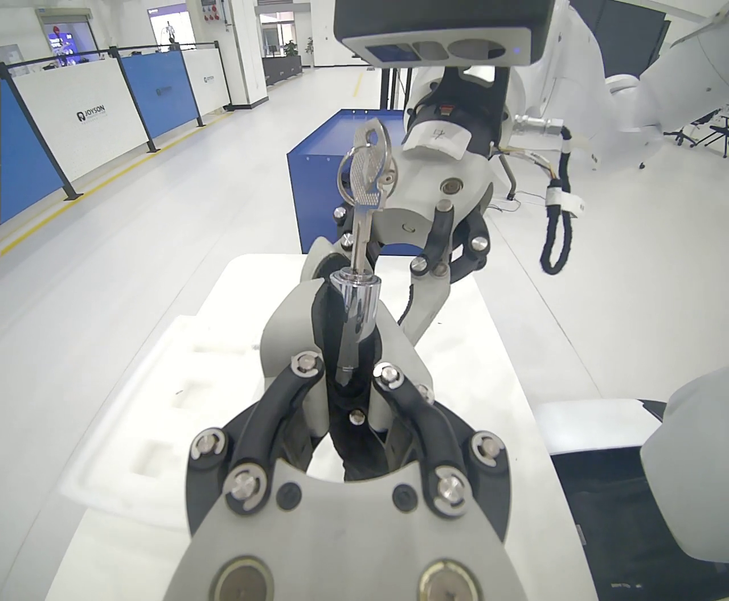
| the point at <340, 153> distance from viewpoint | 0.65 m |
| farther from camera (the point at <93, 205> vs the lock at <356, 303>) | The point at <93, 205> |
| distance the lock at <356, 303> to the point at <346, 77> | 6.87 m |
